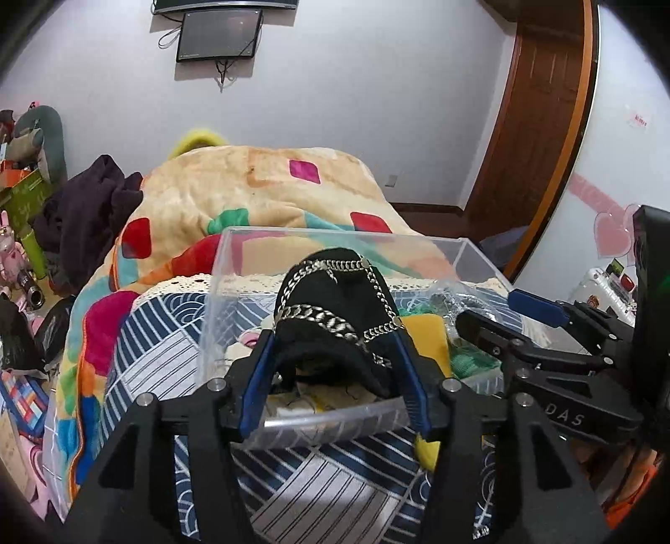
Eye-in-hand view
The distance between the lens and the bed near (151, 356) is 16.1cm.
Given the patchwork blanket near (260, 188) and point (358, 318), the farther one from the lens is the patchwork blanket near (260, 188).
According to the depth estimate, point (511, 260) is 114.4cm from the camera.
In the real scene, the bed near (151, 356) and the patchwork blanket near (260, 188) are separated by 47.1cm, point to point.
